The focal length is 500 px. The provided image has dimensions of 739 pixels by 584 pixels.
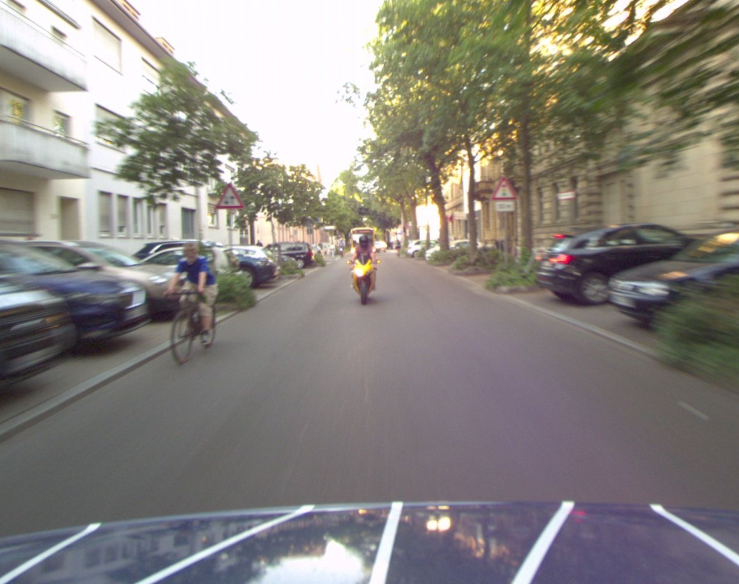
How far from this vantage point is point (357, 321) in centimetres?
1047

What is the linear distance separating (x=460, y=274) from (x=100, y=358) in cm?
1493

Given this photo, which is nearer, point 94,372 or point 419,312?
point 94,372

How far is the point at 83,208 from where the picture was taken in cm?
1801

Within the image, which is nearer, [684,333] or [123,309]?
[684,333]

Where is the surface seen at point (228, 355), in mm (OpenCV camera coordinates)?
(-2143, 938, 8096)

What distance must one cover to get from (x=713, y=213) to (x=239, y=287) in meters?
13.1

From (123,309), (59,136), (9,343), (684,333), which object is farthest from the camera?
(59,136)

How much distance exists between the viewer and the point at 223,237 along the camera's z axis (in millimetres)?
34265

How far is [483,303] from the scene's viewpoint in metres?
12.4

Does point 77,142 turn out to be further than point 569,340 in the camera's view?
Yes

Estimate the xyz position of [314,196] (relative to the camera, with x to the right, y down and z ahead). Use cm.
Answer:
(-351, -654, 3401)

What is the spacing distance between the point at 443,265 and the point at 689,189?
45.5 ft

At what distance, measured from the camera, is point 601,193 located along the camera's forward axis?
20949 mm

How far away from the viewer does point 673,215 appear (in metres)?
15.6

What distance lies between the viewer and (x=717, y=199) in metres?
13.3

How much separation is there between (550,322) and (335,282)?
471 inches

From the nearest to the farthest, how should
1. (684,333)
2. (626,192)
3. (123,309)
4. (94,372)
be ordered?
(684,333) < (94,372) < (123,309) < (626,192)

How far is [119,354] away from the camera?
8.06 meters

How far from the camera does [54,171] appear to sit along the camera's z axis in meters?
14.3

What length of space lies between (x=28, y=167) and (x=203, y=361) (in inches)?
371

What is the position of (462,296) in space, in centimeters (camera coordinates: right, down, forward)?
(261, 10, 1374)

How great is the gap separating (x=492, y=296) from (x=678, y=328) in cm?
811
